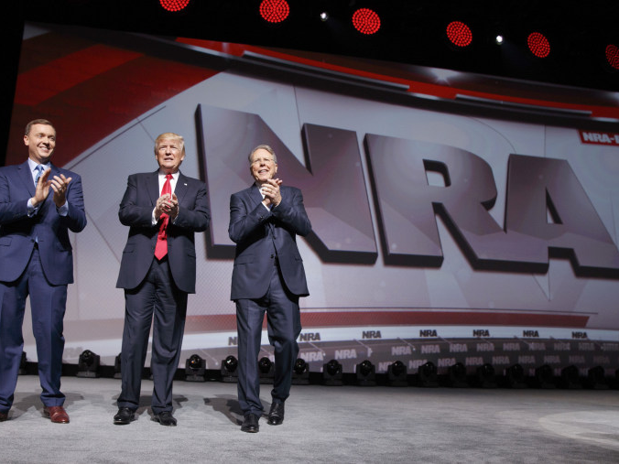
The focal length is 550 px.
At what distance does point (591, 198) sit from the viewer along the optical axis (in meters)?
6.24

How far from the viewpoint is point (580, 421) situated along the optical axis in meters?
3.57

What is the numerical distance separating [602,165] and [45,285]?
600 centimetres

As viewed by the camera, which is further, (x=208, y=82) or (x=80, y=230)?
(x=208, y=82)

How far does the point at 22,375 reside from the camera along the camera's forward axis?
4.73m

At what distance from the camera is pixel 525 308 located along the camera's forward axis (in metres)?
5.84

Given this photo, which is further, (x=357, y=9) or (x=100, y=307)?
(x=357, y=9)

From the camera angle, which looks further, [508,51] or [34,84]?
[508,51]

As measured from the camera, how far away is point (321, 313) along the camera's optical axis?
5.31 meters

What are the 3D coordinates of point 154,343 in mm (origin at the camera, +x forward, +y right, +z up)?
(2960, -843, -606)

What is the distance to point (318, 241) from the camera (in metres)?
5.43

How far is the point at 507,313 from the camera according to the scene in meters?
5.77

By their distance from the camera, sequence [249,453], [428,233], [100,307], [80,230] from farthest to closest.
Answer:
[428,233] → [100,307] → [80,230] → [249,453]

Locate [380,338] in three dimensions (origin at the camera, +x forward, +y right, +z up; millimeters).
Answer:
(5425, 701, -1050)

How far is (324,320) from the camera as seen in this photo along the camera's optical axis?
5.31 meters

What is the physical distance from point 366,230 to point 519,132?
2.16 metres

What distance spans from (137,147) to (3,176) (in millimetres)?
2305

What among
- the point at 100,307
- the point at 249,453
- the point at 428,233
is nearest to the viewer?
the point at 249,453

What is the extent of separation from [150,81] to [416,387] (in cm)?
394

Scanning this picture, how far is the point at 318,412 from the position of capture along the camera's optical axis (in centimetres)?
352

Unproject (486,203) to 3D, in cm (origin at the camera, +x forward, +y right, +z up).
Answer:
(601, 193, 31)

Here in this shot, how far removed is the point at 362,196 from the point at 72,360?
3158 mm

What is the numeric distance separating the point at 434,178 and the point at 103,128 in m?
3.42
